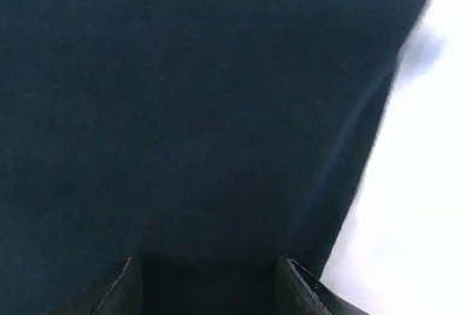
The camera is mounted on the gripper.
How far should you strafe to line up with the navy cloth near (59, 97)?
Left 0.043 metres.
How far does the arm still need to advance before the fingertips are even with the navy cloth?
0.033 metres.
